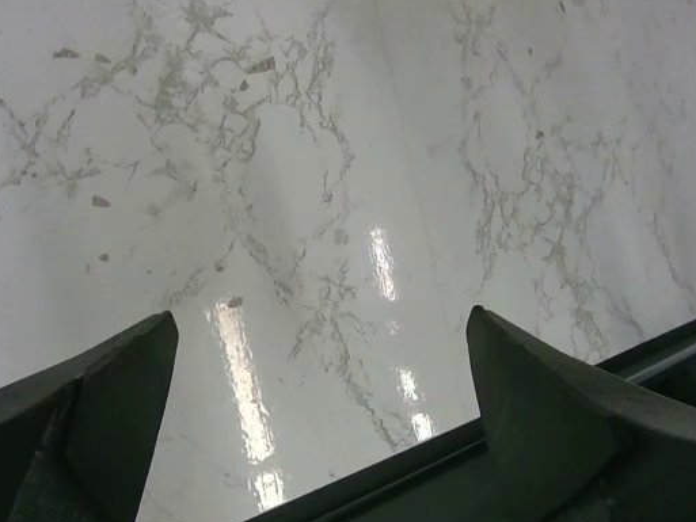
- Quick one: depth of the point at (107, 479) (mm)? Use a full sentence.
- The range from the camera to the point at (107, 479) is 101 mm.
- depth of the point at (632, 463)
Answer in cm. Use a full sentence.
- The z-distance from the camera to the point at (632, 463) is 7.2 cm.
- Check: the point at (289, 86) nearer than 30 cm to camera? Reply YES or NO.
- NO
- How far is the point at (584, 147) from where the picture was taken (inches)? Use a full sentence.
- The estimated depth of the point at (584, 147) from the camera is 21.5 in.
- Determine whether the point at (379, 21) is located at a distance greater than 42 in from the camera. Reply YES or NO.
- NO
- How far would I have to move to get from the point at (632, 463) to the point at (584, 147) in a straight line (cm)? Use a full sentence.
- The point at (632, 463) and the point at (584, 147) sit about 53.5 cm from each other.
